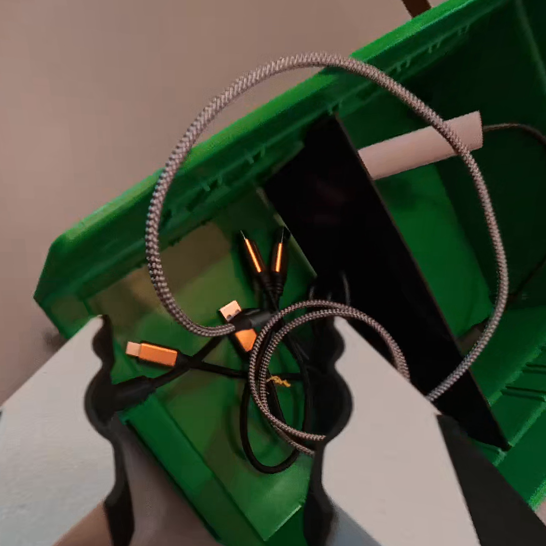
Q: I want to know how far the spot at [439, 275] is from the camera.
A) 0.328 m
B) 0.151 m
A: A) 0.328 m
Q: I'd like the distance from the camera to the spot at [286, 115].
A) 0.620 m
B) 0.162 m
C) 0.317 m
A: B) 0.162 m
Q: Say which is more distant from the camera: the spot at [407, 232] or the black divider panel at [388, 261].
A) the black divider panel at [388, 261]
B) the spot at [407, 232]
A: B) the spot at [407, 232]
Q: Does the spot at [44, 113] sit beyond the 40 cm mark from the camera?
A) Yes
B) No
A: B) No
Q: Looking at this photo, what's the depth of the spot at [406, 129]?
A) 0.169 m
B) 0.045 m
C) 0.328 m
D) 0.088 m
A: C) 0.328 m
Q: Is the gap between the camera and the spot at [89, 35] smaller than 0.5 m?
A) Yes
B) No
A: A) Yes
